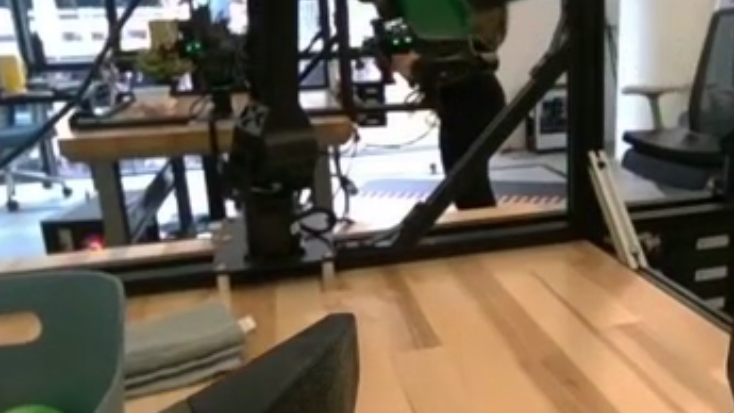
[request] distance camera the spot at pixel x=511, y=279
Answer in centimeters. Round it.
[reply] 71 cm
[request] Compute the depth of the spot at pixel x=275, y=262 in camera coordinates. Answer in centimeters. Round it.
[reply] 76 cm
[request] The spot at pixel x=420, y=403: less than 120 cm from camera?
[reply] yes
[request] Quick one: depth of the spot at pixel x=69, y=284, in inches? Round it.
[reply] 18 in
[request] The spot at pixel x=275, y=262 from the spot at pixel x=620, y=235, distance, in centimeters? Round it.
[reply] 38 cm
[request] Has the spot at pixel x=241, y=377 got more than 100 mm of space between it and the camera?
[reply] no
